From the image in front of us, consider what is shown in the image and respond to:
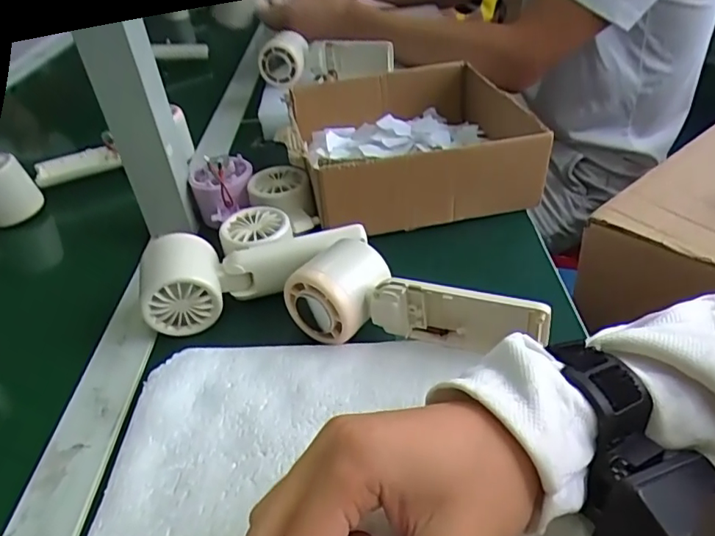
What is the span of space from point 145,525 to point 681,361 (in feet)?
0.896

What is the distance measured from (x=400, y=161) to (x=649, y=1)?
0.449m

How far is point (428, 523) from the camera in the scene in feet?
0.653

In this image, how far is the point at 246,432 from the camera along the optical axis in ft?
1.028

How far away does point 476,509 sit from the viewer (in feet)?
0.660

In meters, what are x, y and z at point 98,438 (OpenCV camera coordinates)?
(-0.155, 0.102, 0.327)

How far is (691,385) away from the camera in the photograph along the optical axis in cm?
26.1

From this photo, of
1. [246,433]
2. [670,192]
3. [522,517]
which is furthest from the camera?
[670,192]

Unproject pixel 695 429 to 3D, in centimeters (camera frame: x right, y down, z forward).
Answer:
(15.9, 7.6, 25.6)

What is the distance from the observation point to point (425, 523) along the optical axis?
0.654 ft

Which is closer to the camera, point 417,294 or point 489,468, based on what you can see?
point 489,468

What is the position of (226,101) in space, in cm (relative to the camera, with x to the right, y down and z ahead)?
(-17.3, -22.0, 72.3)

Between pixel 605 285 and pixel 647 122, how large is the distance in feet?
1.424

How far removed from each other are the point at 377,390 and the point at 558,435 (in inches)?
5.12

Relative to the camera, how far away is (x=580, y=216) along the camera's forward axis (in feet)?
2.822

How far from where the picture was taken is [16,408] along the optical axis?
57.0 cm

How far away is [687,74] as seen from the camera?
783 millimetres

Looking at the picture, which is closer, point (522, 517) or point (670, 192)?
point (522, 517)

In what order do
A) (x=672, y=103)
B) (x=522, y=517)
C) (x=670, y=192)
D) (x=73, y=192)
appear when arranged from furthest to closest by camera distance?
1. (x=672, y=103)
2. (x=73, y=192)
3. (x=670, y=192)
4. (x=522, y=517)

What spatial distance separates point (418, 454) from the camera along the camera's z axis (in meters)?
0.201

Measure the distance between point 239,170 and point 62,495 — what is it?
0.937 ft

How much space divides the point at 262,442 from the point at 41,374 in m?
0.407

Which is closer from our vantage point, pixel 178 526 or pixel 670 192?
pixel 178 526
